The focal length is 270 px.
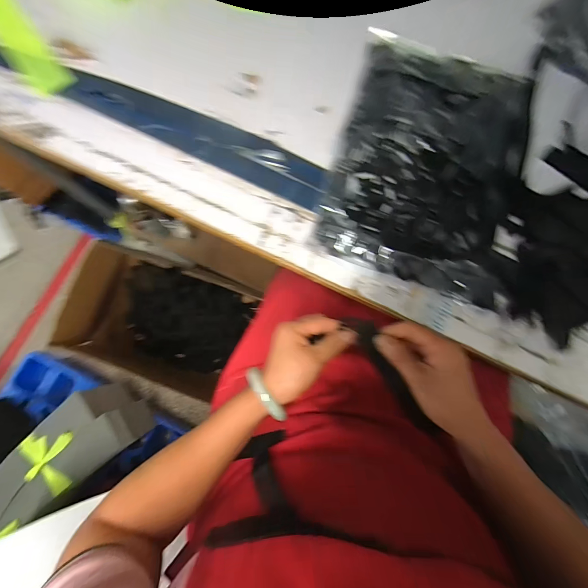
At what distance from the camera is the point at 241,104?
44.8 cm

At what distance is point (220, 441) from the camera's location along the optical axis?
297mm

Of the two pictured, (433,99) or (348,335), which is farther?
(433,99)

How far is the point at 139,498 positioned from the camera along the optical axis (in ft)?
0.891

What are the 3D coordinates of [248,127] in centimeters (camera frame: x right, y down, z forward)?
(-7.3, -26.8, 44.0)

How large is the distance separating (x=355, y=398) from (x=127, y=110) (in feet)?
1.881

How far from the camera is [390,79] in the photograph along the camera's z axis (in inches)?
17.49

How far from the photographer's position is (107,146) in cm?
43.5

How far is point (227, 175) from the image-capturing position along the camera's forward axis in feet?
1.418

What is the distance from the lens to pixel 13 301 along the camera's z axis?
111.5 cm

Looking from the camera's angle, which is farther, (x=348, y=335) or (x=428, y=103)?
(x=428, y=103)

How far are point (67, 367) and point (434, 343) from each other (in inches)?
45.18

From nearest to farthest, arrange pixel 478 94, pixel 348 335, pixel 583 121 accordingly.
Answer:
pixel 348 335, pixel 478 94, pixel 583 121

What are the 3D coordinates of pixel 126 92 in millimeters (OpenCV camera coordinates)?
(-274, -331, 449)

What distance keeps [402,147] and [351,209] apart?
5.48 inches

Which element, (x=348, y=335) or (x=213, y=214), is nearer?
(x=348, y=335)

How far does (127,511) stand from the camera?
0.264 meters

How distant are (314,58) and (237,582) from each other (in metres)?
0.648

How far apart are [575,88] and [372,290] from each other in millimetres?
466

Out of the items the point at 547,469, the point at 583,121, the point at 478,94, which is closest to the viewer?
the point at 478,94

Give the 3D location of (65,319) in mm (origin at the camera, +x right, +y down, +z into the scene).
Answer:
(-596, 65, 714)

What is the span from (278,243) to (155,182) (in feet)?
0.707

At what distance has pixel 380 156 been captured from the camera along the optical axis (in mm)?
442
